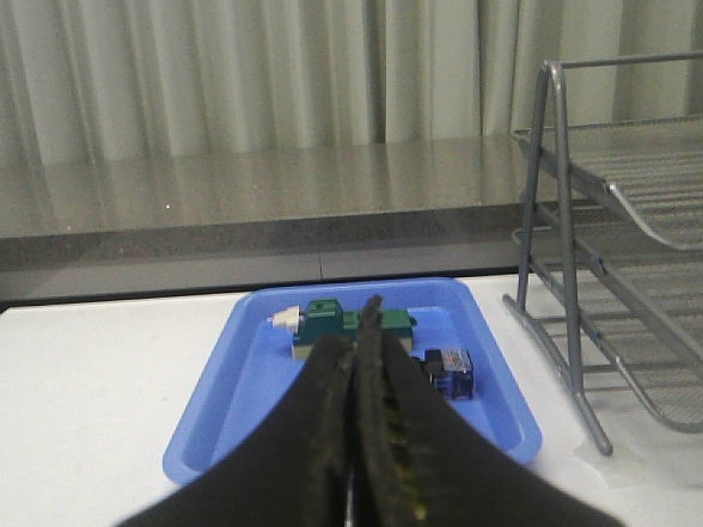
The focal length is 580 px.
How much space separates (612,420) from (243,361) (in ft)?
1.08

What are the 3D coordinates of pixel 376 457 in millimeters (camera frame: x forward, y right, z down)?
(78, 3, 25)

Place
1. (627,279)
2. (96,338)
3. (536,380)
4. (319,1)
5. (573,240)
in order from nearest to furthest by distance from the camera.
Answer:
(627,279) → (573,240) → (536,380) → (96,338) → (319,1)

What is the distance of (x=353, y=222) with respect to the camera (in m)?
0.74

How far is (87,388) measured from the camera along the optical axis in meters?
0.57

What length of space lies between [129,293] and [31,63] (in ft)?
2.15

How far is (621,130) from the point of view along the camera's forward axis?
0.66m

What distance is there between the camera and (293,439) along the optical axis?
0.08 metres

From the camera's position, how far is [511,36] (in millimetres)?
1108

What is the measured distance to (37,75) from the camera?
115.5 cm

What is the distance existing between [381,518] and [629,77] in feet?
4.10

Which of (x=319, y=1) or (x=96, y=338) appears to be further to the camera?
(x=319, y=1)

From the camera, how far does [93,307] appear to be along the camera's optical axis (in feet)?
2.47

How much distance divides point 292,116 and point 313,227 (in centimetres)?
53.0

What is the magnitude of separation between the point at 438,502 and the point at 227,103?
1.20 metres

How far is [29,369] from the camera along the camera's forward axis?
24.20 inches

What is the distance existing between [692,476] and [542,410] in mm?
113

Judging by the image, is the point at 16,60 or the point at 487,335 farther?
the point at 16,60

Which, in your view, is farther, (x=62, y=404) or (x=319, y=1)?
(x=319, y=1)

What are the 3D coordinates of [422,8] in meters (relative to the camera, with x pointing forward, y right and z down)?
(1.104, 0.136, -0.487)

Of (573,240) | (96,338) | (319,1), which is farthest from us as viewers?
(319,1)

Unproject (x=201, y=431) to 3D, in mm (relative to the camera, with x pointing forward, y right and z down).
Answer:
(454, -114, 127)

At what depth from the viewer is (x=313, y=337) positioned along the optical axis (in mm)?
578
